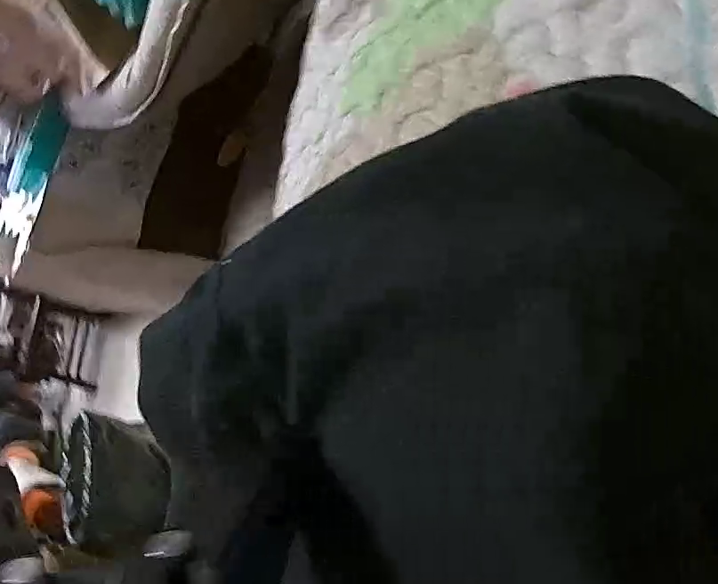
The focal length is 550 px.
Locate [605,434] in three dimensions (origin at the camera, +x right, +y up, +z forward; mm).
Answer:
(37, -22, 75)

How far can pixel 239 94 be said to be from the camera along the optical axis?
126.4 centimetres

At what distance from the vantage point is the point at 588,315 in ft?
0.264

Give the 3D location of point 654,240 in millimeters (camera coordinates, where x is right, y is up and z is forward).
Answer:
(50, 9, 84)

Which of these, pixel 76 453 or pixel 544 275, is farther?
pixel 76 453

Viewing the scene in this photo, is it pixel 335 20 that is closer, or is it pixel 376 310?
pixel 376 310

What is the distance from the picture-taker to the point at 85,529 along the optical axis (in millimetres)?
904

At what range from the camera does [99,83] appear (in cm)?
70.6

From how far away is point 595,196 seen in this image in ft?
0.292

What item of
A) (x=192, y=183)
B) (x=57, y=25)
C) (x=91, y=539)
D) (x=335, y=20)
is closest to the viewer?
(x=335, y=20)

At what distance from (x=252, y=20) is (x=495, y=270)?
530 mm

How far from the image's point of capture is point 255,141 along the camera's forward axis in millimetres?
1255

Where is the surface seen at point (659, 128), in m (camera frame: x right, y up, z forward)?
(0.058, 0.033, 0.092)

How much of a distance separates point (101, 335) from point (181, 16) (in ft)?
5.721

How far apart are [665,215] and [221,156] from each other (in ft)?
4.025

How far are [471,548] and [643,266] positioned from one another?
5.5 centimetres

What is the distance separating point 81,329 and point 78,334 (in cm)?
2.1

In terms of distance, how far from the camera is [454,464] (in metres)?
0.083

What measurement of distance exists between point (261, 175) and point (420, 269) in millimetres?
1165

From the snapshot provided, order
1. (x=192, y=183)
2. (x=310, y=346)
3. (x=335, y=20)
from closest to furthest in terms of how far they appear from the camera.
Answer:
1. (x=310, y=346)
2. (x=335, y=20)
3. (x=192, y=183)

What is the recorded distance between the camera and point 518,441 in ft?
0.257

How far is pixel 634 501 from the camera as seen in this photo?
2.85 inches

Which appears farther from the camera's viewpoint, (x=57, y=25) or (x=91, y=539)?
(x=91, y=539)
